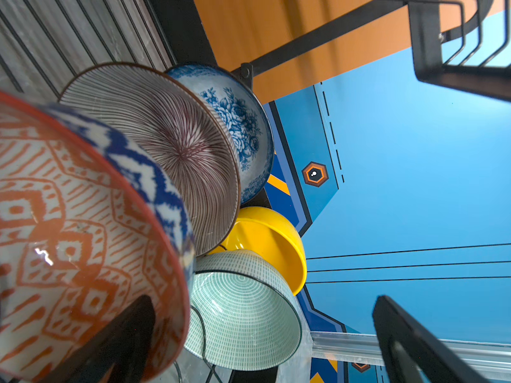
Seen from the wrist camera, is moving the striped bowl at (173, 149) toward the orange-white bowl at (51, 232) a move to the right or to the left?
left
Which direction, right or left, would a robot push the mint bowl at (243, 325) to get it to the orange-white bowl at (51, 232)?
left
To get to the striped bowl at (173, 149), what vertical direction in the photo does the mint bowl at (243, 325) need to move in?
up
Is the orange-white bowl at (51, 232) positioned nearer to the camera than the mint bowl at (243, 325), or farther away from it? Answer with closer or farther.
closer
